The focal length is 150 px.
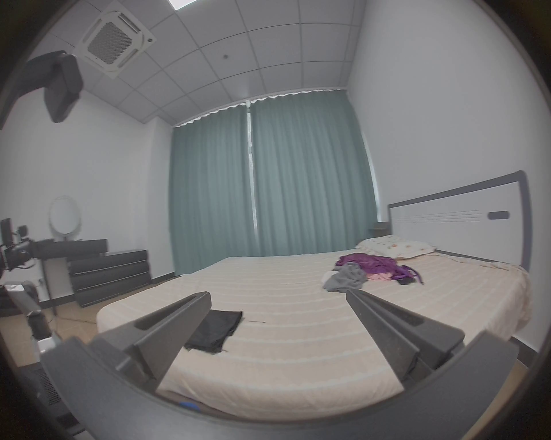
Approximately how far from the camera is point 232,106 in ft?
7.051

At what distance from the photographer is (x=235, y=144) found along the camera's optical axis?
6.928ft

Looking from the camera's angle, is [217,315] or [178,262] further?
[178,262]

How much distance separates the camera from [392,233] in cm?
139.6

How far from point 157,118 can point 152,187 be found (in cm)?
134.0

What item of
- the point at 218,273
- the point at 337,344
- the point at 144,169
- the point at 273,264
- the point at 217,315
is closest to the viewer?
the point at 337,344

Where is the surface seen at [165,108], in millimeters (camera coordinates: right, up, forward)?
(-1902, 1932, 1809)

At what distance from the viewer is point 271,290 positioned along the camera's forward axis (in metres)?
0.738

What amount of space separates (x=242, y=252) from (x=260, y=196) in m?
0.820

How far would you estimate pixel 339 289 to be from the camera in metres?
0.612

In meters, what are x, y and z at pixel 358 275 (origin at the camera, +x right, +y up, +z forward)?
(0.390, -0.258, 0.622)

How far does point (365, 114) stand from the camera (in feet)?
5.131

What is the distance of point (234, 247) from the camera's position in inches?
82.30

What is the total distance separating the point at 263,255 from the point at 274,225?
17.38 inches

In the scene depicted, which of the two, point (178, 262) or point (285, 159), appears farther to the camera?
point (178, 262)

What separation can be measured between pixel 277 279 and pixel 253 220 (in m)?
1.236

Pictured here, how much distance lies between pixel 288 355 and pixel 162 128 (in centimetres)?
347.4

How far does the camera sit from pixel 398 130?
41.08 inches

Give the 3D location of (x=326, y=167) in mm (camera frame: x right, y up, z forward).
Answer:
(689, 713, 1880)

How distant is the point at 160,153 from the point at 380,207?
141.62 inches

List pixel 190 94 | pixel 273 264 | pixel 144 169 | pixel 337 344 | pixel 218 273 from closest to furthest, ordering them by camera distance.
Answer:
pixel 337 344 < pixel 218 273 < pixel 273 264 < pixel 190 94 < pixel 144 169

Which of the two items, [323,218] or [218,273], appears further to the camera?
[323,218]

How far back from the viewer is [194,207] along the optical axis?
222.8cm
